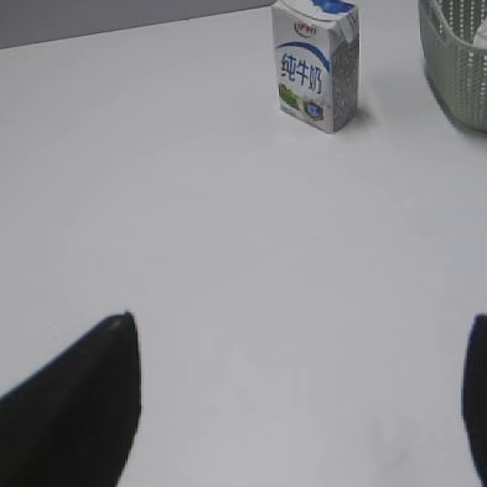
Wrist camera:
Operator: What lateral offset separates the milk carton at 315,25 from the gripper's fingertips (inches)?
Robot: right: 0.7 in
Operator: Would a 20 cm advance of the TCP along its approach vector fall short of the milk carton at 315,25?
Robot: yes
